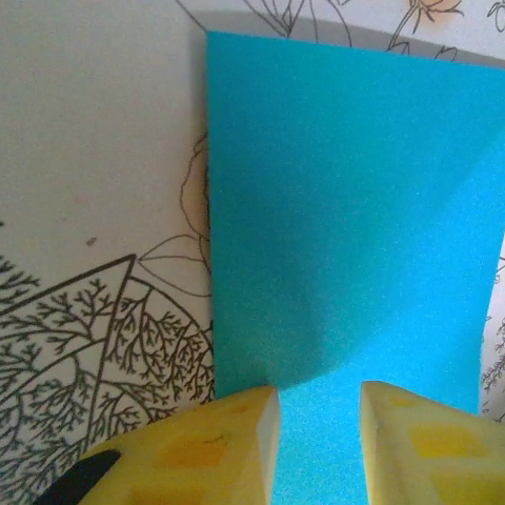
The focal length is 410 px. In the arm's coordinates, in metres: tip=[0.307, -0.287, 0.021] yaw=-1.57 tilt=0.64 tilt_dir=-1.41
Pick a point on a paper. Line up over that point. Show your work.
Paper: at (361, 195)
Spot straight below the gripper: (312, 398)
Error right in the image ≈ 0.011 m
Error up in the image ≈ 0.047 m
Image right, in the arm's axes = (cos(yaw), sin(yaw)) = (cos(-1.57), sin(-1.57)) = (0.001, -1.000)
Image up, in the arm's axes = (-sin(yaw), cos(yaw)) = (1.000, 0.001)
Move = error right · image right + error up · image up = 0.011 · (0.001, -1.000) + 0.047 · (1.000, 0.001) = (0.047, -0.011) m
New position = tip + move = (0.307, -0.287) + (0.047, -0.011) = (0.354, -0.298) m
Length of the move = √(0.047² + (-0.011)²) = 0.048 m
Lined up to begin with (within 0.02 m)? 0.048 ≥ 0.02, so no
